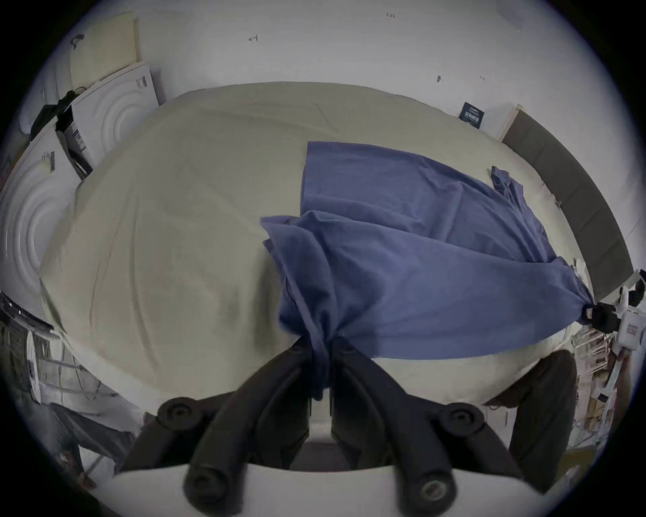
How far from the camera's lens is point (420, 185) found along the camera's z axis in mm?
251

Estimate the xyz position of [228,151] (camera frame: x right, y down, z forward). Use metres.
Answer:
(-0.157, -0.178, 0.259)

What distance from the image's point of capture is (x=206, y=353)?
0.133 m

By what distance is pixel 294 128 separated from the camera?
30.5 cm

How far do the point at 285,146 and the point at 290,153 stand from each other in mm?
27

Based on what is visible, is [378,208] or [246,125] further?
[246,125]

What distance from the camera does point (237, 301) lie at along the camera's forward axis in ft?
0.519

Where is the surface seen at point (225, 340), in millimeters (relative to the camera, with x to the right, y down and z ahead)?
(-84, 69, 141)

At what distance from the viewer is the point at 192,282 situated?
16.0 cm

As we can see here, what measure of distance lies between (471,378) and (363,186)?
278 millimetres

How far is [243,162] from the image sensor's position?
245 millimetres

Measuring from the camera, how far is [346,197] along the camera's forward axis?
222 millimetres

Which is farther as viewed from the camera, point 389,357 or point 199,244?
point 199,244

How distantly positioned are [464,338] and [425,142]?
0.417 meters

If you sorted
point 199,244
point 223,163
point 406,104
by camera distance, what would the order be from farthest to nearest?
point 406,104, point 223,163, point 199,244

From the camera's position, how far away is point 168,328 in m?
0.136

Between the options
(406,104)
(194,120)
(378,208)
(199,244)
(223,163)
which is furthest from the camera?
(406,104)

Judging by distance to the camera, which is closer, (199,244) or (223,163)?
(199,244)

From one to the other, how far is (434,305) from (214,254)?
8.81 inches

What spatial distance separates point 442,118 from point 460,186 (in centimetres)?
64.5

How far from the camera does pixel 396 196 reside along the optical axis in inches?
9.17

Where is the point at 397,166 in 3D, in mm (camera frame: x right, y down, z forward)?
(119, -149, 268)

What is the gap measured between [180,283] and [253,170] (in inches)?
6.90
